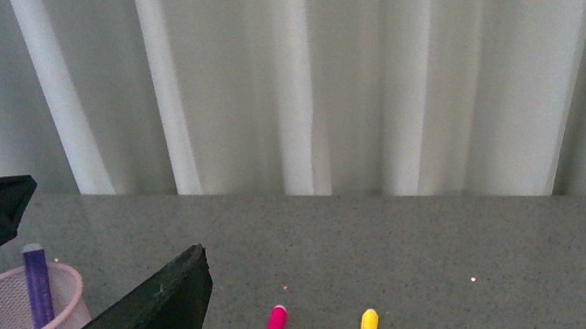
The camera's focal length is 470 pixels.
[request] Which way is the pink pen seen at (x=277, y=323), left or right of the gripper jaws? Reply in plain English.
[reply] The pink pen seen at (x=277, y=323) is positioned to the gripper's left.
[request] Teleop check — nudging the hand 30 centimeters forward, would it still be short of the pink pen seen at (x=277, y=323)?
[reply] Nope.
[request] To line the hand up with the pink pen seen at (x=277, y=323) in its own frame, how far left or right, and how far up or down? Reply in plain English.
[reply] To center the pink pen seen at (x=277, y=323) on the tool axis, the gripper moves 8.1 centimeters to the left and 28.6 centimeters down.
